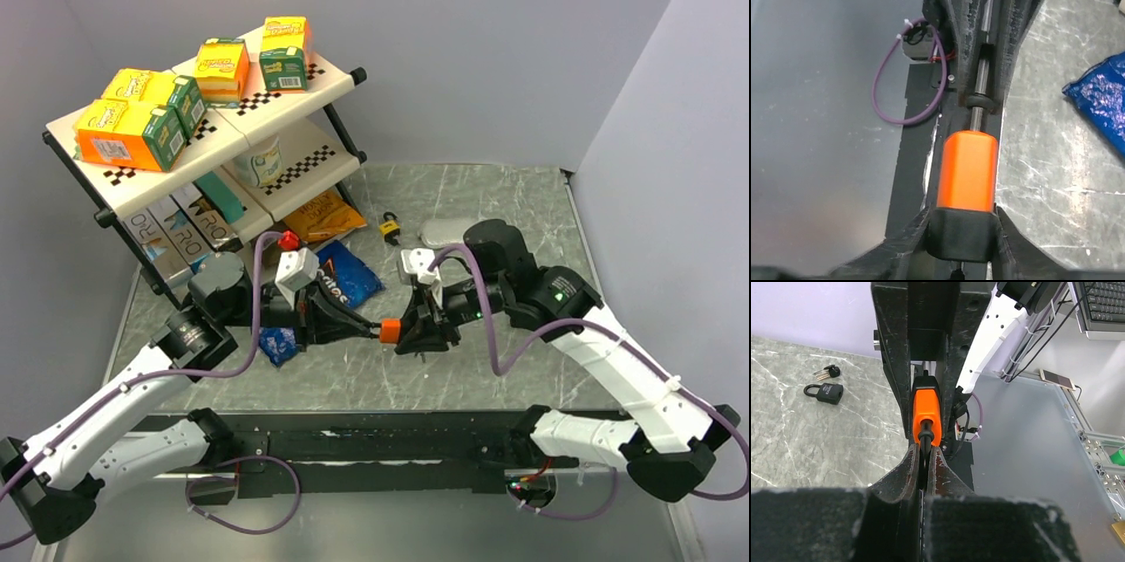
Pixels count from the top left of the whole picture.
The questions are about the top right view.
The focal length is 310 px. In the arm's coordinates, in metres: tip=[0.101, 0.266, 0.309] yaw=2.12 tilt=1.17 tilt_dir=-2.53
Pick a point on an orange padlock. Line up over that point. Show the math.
Orange padlock: pixel (968, 169)
Spot straight below the gripper: (963, 213)
Gap right in the picture ≈ 0.011 m
Gap up in the picture ≈ 0.006 m
Picture right, in the arm's axes = (cos(yaw), sin(yaw)) = (cos(2.12), sin(2.12)) = (-0.522, 0.853)
Picture up, in the arm's axes = (-sin(yaw), cos(yaw)) = (-0.853, -0.522)
Move = gap right × picture right + gap up × picture up = 0.011 × (-0.522, 0.853) + 0.006 × (-0.853, -0.522) = (-0.011, 0.006) m
New position = tip + move = (0.101, 0.266) + (-0.011, 0.006) = (0.090, 0.272) m
Length of the move = √((-0.011)² + 0.006²) = 0.013 m
Lined up before the move (within 0.02 m)? 0.013 < 0.02, so yes
